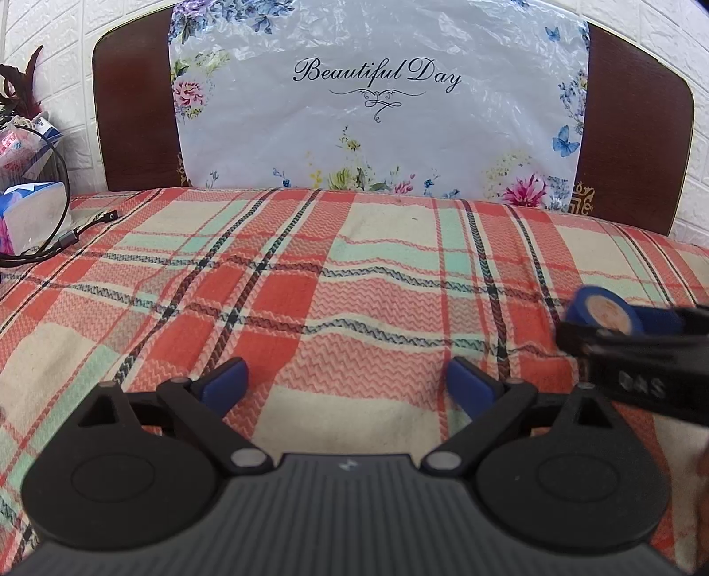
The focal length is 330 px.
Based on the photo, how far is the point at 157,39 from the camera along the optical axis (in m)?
0.263

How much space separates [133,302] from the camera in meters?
0.180

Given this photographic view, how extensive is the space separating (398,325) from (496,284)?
0.078m

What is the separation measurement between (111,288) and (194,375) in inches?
4.39

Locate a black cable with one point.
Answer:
(66, 241)

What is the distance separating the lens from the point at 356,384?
139mm

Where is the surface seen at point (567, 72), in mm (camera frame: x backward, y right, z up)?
(-233, 232, 222)

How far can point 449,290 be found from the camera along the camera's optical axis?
191 mm

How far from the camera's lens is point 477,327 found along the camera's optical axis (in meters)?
0.166

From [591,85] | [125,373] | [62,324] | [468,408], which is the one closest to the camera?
[468,408]

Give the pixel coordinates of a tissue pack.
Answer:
[33,217]

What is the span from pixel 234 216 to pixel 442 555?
0.283 metres

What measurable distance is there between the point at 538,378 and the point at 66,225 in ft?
1.500

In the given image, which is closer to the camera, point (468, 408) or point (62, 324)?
point (468, 408)

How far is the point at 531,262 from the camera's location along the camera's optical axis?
0.217m

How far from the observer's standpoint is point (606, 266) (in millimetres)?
217

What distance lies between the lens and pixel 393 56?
0.263 metres

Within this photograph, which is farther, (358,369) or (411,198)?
(411,198)

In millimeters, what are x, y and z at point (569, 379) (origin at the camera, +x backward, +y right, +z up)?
(-134, 113, -47)
